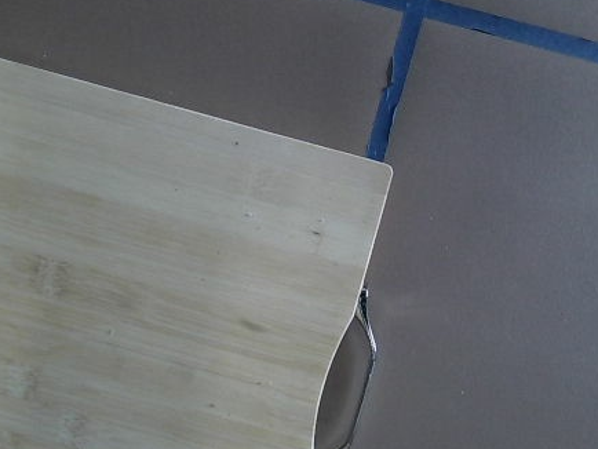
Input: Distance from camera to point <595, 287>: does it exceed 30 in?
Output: nope
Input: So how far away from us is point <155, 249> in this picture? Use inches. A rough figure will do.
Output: 13 in
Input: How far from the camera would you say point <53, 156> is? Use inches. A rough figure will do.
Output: 13 in
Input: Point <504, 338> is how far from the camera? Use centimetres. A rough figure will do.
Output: 34 cm
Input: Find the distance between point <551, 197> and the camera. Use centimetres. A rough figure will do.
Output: 34 cm
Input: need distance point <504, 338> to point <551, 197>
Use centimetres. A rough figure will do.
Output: 8 cm
